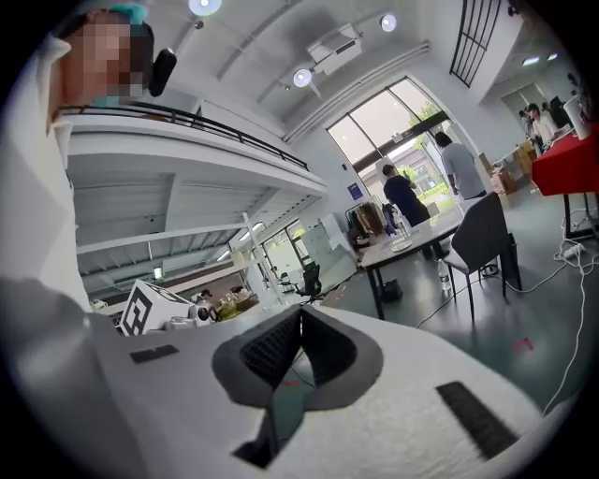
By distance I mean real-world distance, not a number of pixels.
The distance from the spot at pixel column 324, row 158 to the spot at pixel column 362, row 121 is 184 cm.
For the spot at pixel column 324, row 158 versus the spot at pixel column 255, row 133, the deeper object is the spot at pixel column 324, row 158.
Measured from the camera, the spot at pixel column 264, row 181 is 237 cm away.
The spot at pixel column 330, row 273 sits 388 cm from the camera.
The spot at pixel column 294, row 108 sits 414 cm from the camera.
